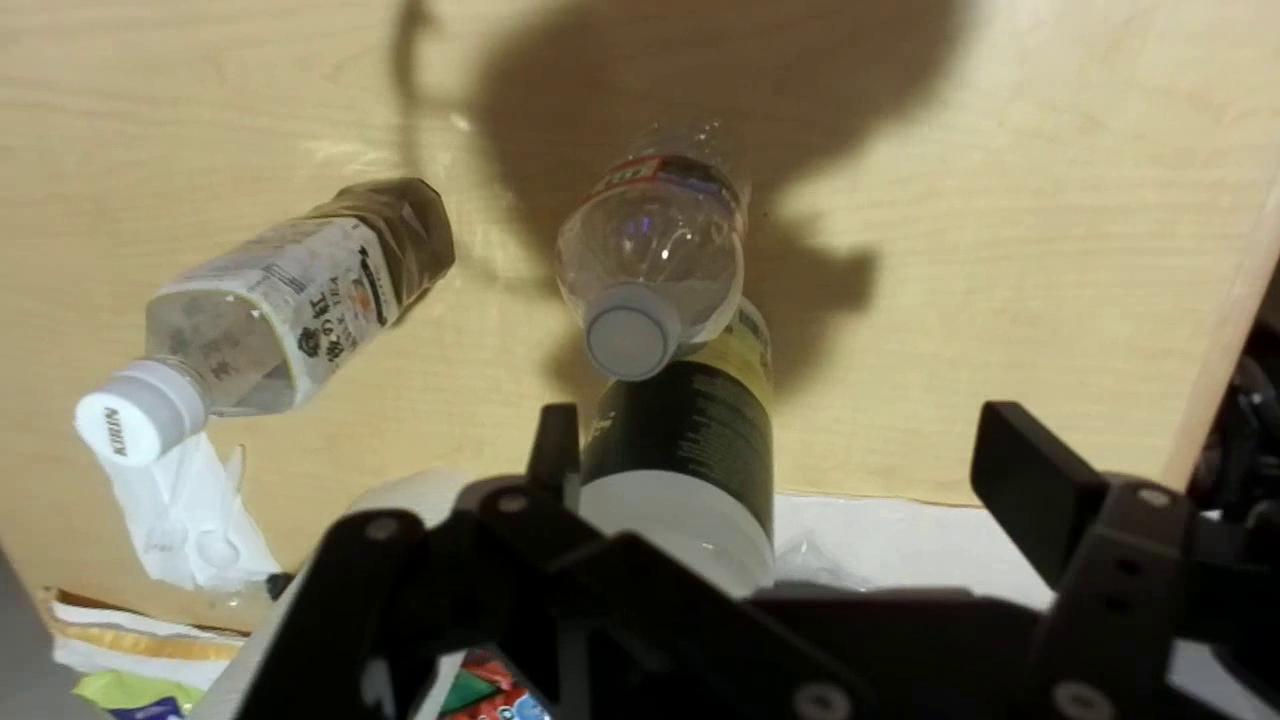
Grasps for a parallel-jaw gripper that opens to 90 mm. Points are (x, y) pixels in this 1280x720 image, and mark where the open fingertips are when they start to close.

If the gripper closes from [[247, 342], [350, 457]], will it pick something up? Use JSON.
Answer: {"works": false, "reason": "misses"}

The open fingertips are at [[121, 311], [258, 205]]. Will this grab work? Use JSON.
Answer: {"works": false, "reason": "misses"}

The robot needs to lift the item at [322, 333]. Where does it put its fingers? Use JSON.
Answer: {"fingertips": [[133, 320], [245, 435]]}

